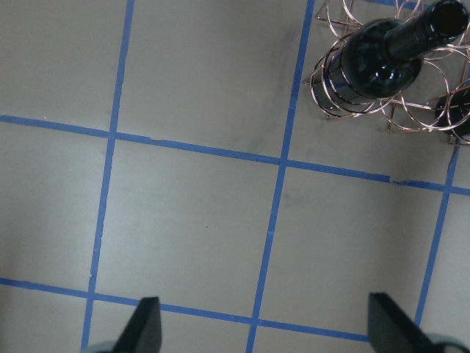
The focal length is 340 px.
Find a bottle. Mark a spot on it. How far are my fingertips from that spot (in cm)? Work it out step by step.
Where the fingertips would meet: pixel (262, 302), depth ≈ 16.0 cm
Bottle: pixel (377, 62), depth ≈ 29.8 cm
Forward = object depth − fingertip depth = 29.8 − 16.0 = 13.8 cm
Right of the fingertips ≈ 11.1 cm
Down from the fingertips ≈ -15.8 cm
Straight-line distance = √(forward² + right² + down²) = √(13.8² + 11.1² + (-15.8)²) = 23.7 cm
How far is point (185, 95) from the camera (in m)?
0.474
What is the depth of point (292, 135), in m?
0.478
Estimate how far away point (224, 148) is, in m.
0.480
